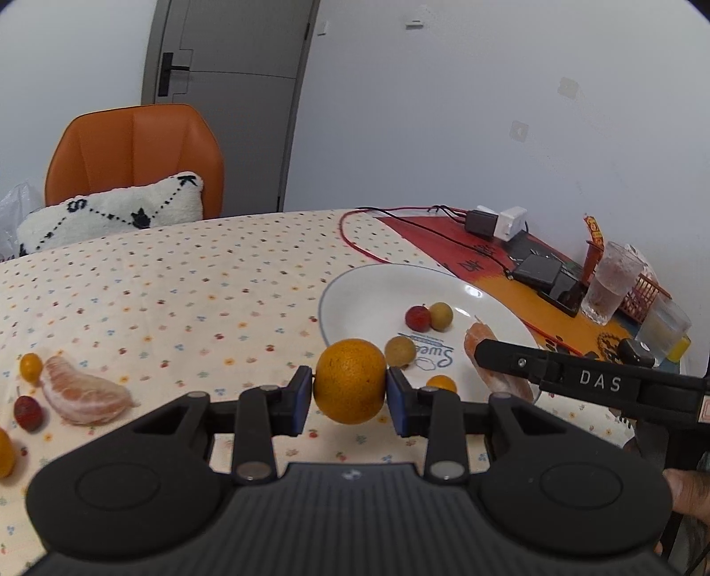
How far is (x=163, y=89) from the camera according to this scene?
1189 mm

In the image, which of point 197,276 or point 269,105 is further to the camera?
point 269,105

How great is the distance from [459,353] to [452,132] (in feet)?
2.90

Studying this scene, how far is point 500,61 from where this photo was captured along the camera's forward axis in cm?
71.0

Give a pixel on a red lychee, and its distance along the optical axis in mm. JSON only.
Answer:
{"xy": [417, 318], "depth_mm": 307}

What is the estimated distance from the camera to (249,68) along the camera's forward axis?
4.506ft

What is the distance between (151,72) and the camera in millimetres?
1095

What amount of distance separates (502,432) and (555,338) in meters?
0.37

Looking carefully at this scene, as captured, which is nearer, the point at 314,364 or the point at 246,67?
the point at 314,364

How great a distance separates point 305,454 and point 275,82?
187.1 cm

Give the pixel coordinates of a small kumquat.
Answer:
(442, 383)

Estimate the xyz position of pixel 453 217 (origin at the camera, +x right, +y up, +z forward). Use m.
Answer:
(0.223, 0.172, 0.684)

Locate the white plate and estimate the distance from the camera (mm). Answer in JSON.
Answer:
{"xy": [355, 288], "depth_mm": 310}

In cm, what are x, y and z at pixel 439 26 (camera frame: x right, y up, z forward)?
(30.5, 93.1, 82.2)

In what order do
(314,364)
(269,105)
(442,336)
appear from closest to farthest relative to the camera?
(314,364) < (442,336) < (269,105)

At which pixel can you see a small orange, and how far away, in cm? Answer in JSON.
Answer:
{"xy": [349, 381], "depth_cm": 13.5}

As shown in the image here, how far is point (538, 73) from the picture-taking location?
2.077ft

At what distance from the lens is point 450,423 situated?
8.0 centimetres

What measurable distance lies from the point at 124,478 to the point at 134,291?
299mm

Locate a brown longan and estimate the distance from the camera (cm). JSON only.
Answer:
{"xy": [440, 316], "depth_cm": 31.2}

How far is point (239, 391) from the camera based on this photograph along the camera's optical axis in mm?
222

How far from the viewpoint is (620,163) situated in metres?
0.54
